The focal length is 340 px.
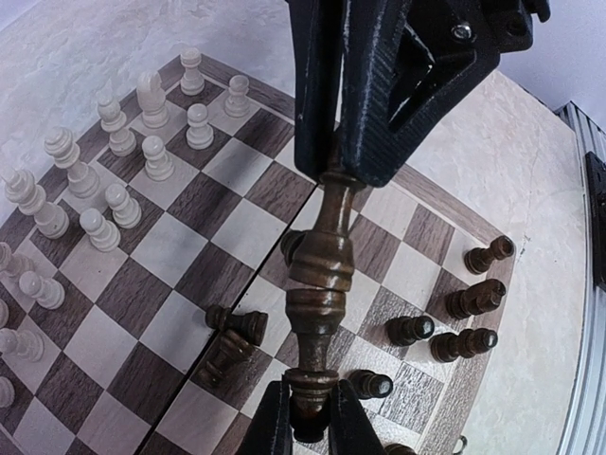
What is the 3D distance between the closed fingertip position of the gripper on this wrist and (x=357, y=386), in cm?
5.8

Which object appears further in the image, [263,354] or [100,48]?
[100,48]

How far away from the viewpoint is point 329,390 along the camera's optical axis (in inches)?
3.21

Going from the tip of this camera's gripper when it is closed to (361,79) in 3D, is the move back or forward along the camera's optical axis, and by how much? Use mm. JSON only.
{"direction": "back", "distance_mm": 18}

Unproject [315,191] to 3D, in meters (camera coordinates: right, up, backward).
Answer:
(0.007, 0.021, -0.190)

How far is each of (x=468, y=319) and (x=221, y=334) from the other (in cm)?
13.9

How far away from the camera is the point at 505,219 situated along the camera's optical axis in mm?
248

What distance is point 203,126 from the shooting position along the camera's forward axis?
17.6 cm

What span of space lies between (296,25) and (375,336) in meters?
0.144

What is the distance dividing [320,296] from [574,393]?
28.2cm

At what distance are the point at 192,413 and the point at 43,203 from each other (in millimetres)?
121

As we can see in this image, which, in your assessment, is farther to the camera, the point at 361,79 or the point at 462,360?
the point at 462,360

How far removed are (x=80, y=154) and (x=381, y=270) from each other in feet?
0.628

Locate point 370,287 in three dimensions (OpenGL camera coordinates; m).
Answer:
(0.035, -0.031, -0.173)

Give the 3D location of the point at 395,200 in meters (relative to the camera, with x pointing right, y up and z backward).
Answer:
(0.055, 0.017, -0.198)

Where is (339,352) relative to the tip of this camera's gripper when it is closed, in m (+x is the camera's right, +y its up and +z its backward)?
(0.016, -0.010, -0.062)

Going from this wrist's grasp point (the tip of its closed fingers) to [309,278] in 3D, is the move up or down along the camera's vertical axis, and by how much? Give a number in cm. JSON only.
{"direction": "up", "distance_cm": 3.8}

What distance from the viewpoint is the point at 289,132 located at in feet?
0.667

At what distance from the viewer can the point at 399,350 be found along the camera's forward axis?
0.531 feet

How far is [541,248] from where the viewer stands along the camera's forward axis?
24.5cm

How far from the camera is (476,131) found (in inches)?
11.23

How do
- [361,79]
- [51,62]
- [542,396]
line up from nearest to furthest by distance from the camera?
[361,79]
[542,396]
[51,62]

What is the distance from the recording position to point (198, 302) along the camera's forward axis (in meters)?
0.152

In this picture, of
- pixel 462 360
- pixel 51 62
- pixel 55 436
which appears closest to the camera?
pixel 55 436

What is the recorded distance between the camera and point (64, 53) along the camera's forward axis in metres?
0.232

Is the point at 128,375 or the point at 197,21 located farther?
the point at 197,21

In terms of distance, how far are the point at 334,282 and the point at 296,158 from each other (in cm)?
3.8
